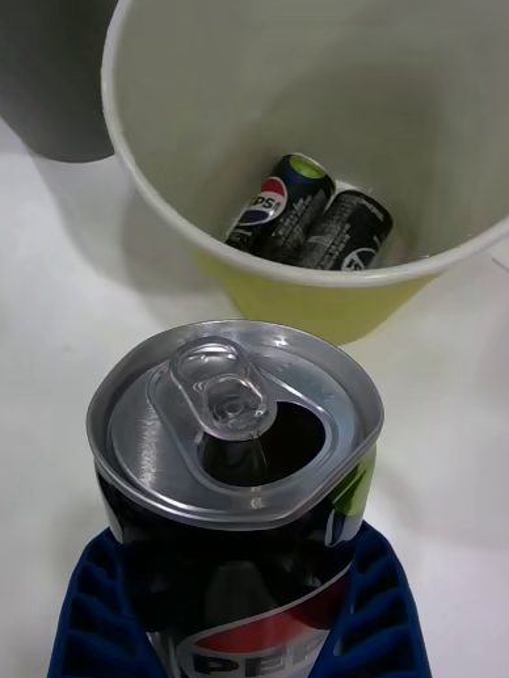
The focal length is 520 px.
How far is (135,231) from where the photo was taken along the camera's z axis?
46.1 centimetres

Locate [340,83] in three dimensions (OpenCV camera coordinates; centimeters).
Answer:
(5.8, -17.4, 36.1)

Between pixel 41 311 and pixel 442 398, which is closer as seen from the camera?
pixel 442 398

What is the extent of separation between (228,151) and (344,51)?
0.329 feet

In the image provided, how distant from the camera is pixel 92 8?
34.1 cm

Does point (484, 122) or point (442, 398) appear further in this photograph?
point (442, 398)

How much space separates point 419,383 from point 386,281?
0.24 m

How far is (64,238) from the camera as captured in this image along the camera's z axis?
18.20 inches

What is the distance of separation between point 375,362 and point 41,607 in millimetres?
322

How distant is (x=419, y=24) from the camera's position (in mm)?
301

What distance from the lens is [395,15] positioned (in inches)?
11.95

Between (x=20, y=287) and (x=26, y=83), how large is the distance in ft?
0.54

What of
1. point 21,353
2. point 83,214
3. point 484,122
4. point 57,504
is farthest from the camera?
point 83,214

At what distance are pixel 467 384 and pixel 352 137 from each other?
0.700 feet

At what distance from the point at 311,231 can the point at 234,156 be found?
8.1cm

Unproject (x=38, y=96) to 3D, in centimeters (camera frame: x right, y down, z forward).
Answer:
(-16.3, -18.3, 38.9)

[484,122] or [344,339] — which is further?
[344,339]

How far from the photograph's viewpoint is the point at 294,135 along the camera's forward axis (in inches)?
16.09

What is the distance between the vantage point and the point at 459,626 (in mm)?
370

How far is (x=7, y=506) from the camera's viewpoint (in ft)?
1.30

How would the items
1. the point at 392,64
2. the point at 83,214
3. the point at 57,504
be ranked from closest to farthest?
the point at 392,64 < the point at 57,504 < the point at 83,214

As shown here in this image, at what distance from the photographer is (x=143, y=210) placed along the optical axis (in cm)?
46.6

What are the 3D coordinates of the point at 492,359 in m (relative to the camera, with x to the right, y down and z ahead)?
(0.190, 0.017, 0.416)
